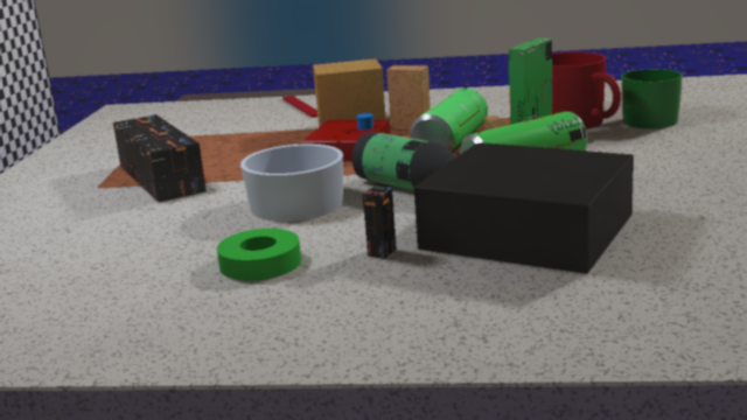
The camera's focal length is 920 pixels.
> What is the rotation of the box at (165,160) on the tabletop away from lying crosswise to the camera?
approximately 62°
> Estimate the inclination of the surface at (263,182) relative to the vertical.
approximately 4°
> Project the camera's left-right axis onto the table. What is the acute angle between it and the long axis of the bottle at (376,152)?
approximately 42°
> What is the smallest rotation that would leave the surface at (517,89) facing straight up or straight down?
approximately 90°
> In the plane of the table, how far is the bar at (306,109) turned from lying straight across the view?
approximately 67°
